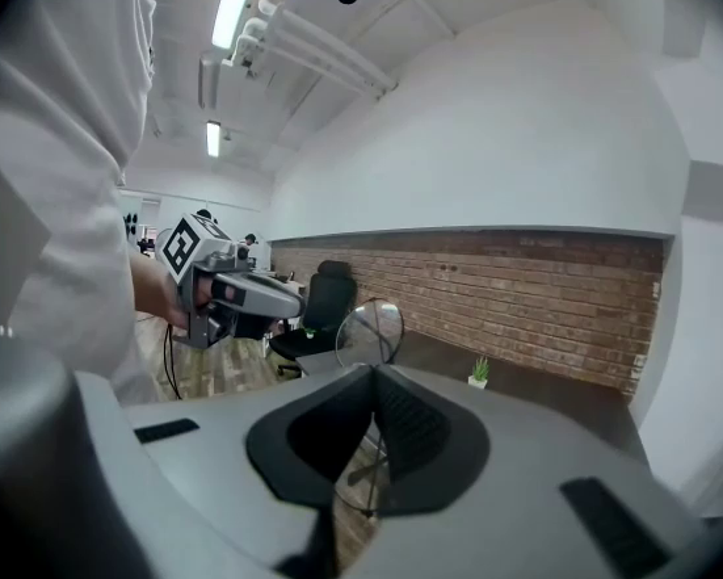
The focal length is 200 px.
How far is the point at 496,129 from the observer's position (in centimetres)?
69.7

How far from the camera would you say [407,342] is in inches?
43.64

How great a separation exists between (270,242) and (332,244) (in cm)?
277.8

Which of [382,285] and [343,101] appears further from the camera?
[343,101]

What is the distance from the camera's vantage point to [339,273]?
6.144 ft

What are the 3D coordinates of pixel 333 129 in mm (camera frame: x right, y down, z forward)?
(-383, -2039, 2068)

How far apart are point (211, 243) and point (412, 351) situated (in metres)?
0.96

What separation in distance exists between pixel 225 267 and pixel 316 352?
1417mm

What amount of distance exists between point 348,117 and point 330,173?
728 millimetres

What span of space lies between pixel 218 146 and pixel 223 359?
3.44m

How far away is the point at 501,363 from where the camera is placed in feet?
2.73

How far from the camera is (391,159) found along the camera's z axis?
1.29 meters

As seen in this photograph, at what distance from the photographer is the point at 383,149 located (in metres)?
1.36

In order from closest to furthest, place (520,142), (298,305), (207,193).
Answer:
1. (298,305)
2. (520,142)
3. (207,193)

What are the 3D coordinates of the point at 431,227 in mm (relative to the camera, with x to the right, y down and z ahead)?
(411, -362, 1091)

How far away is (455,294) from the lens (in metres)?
1.09

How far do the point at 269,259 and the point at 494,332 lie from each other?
15.619 feet

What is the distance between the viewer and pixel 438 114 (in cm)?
94.6

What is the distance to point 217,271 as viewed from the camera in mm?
206

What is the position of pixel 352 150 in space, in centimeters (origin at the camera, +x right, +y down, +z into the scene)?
(-10.8, -139.4, 171.4)

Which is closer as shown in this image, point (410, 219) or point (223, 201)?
point (410, 219)

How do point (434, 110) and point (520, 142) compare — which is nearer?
point (520, 142)

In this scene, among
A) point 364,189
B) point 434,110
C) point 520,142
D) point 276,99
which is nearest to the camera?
point 520,142
